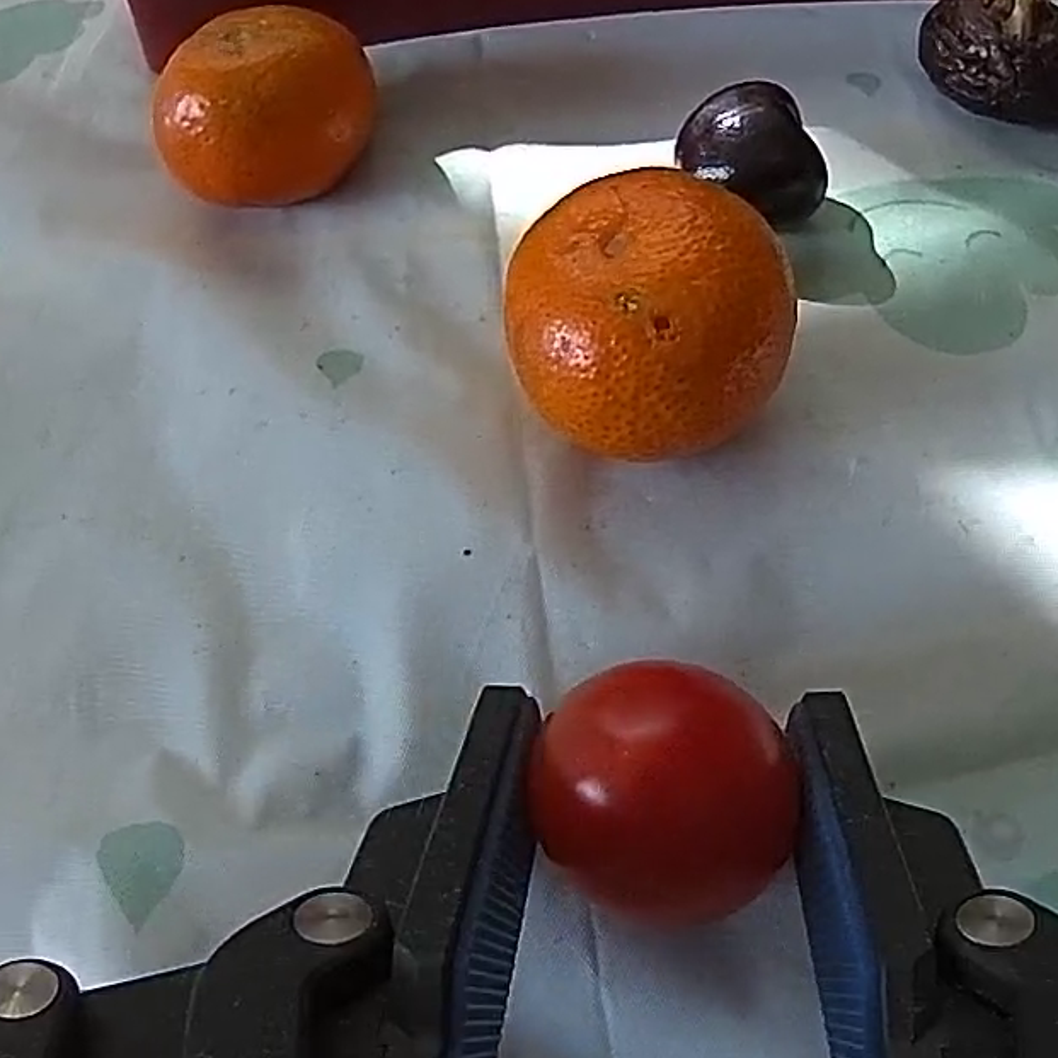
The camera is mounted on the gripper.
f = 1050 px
Prompt: will need to grip the round red tomato, how wide is it
(in inches) No need to be exact.
Response: 1 in

